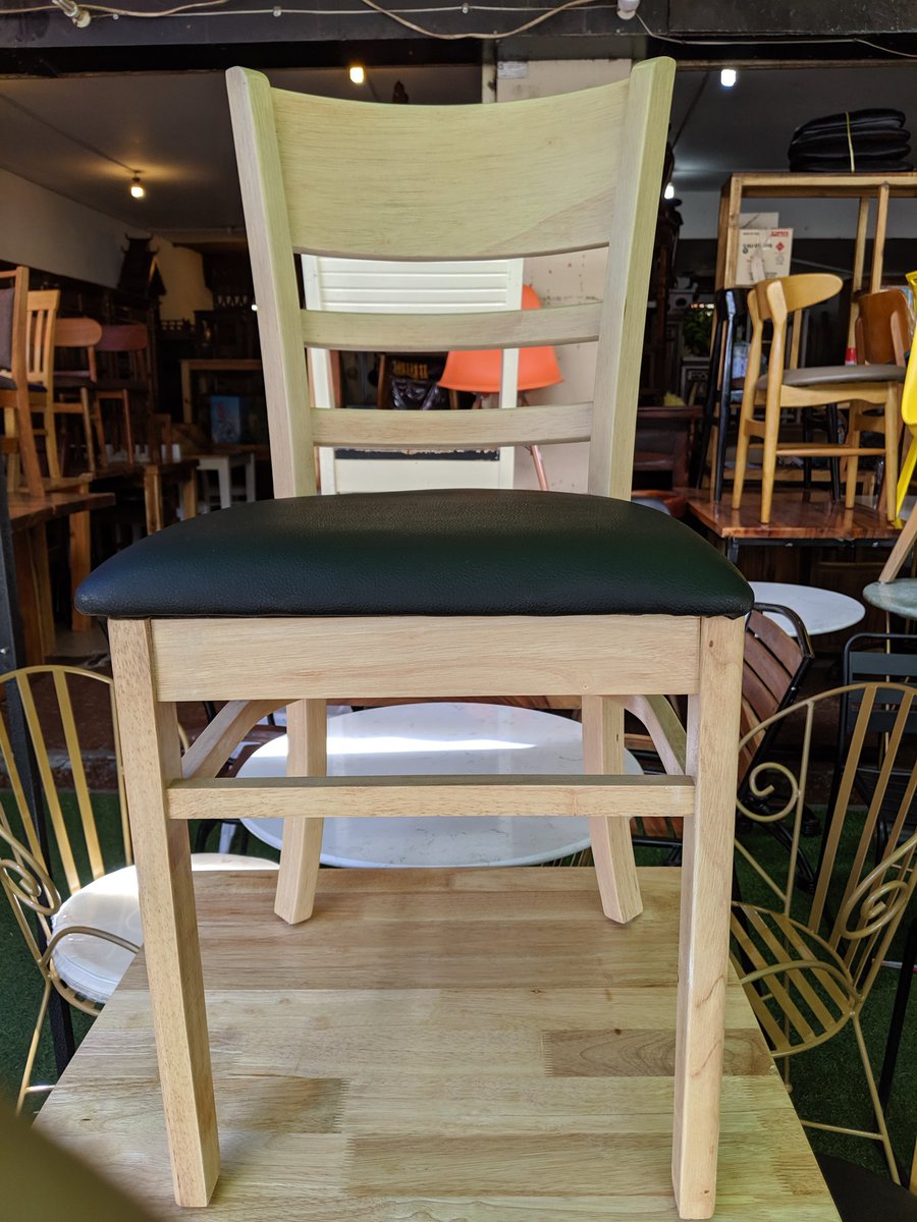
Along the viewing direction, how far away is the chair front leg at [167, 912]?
102.1 cm
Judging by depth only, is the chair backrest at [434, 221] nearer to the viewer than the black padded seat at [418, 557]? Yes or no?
no
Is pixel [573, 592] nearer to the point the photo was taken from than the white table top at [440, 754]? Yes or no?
yes
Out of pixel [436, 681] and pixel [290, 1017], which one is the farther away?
pixel [290, 1017]
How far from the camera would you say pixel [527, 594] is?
95.3 cm
